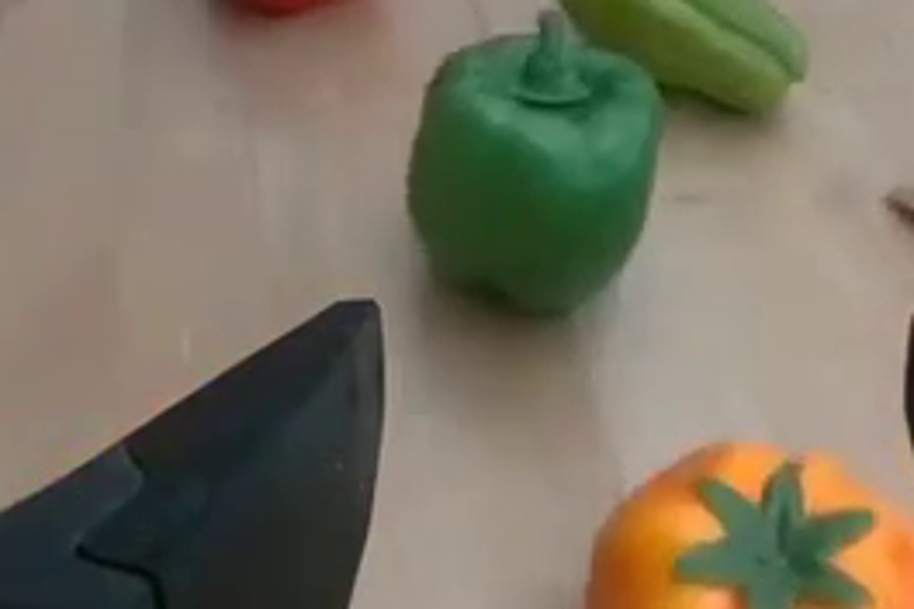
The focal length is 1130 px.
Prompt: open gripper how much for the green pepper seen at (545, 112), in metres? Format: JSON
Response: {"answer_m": 0.069}

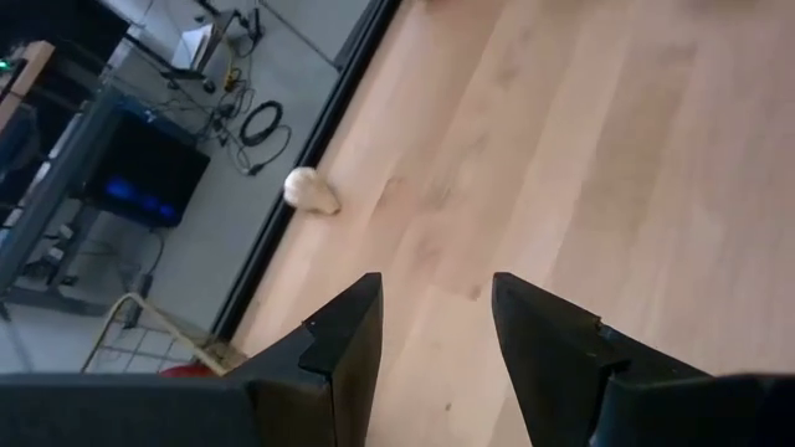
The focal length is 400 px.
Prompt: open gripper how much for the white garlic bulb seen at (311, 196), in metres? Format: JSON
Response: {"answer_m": 0.053}

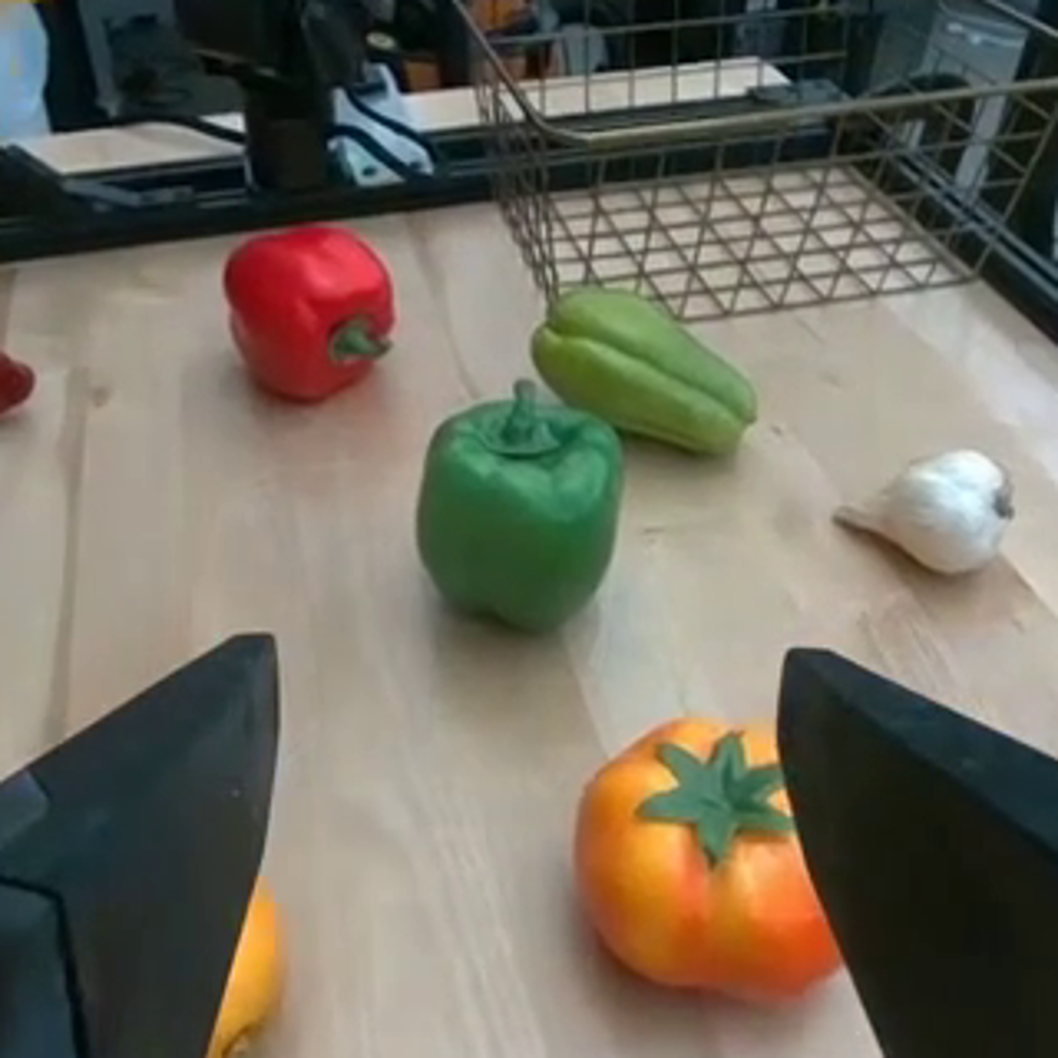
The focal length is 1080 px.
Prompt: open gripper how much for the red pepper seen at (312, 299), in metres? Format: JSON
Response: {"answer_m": 0.077}

